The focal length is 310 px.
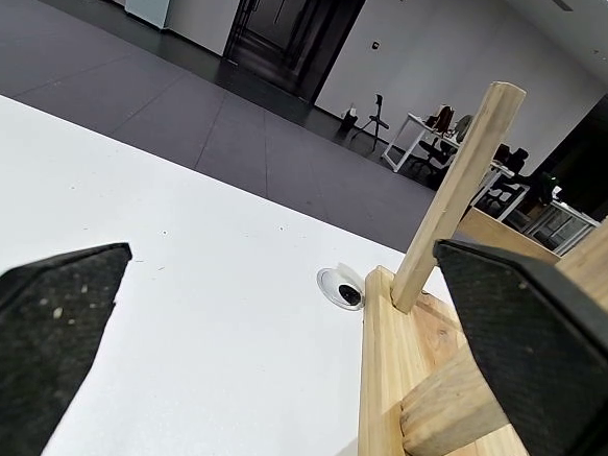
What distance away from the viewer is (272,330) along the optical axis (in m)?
0.260

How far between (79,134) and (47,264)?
37.5 cm

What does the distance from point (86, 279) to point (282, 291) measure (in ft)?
0.782

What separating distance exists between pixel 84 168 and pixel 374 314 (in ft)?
1.065

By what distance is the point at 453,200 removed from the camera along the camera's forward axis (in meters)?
0.288

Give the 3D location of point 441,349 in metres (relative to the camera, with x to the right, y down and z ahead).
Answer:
(0.135, 0.119, 0.308)

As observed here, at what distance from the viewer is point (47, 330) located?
61 millimetres

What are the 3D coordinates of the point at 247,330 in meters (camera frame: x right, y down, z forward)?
(-0.045, 0.082, 0.248)

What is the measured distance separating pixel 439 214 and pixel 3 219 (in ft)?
1.163

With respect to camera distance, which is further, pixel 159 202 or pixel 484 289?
pixel 159 202

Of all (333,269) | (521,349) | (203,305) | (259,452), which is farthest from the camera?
(333,269)

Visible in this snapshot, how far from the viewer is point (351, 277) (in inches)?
15.04

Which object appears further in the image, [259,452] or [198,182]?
[198,182]

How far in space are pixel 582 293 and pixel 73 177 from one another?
36.7 centimetres

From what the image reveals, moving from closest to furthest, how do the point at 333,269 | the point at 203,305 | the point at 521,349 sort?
1. the point at 521,349
2. the point at 203,305
3. the point at 333,269

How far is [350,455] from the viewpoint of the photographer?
7.92 inches

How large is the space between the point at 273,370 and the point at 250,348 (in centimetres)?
2.4

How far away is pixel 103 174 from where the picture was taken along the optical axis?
1.061 feet

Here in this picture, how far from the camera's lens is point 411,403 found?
20.8 centimetres

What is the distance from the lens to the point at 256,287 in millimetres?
292

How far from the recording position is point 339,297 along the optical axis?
1.100 ft

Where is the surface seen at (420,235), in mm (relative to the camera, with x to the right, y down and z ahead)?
(115, 7, 314)

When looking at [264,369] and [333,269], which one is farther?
[333,269]
